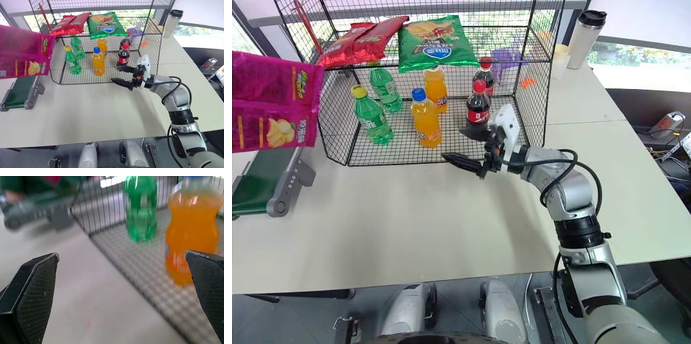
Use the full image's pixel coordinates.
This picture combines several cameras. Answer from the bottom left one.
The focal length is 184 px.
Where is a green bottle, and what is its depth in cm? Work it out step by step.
Position in the image: (140, 198)
Endpoints: (123, 196), (156, 196)
Apparent size = 156 - 123 = 33 px
Real size ≈ 6.4 cm
Depth = focal length * real size / apparent size = 184 * 6.4 / 33 = 35.7 cm
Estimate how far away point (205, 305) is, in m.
0.084
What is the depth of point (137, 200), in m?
0.341
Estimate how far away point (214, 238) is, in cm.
22.6
